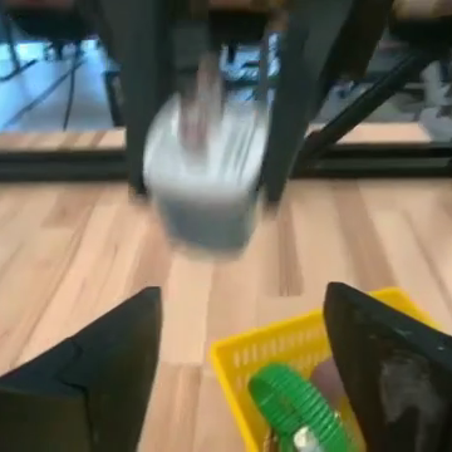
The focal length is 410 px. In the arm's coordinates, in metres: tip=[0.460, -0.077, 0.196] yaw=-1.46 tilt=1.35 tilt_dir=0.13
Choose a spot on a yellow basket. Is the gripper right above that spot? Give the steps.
Yellow basket: pixel (290, 343)
Where the gripper would land: below the image
Gap right in the image ≈ 0.037 m
Gap up in the image ≈ 0.119 m
Image right, in the arm's axes = (cos(yaw), sin(yaw)) = (cos(-1.46), sin(-1.46)) = (0.111, -0.994)
Image up, in the arm's axes = (-sin(yaw), cos(yaw)) = (0.994, 0.111)
Move = gap right * image right + gap up * image up = 0.037 * (0.111, -0.994) + 0.119 * (0.994, 0.111) = (0.122, -0.024) m
Goal = tip + move = (0.460, -0.077) + (0.122, -0.024) = (0.582, -0.101) m
Distance to move = sqrt(0.122^2 + (-0.024)^2) = 0.124 m
Lined up (within 0.02 m)? 0.124 >= 0.02, so no
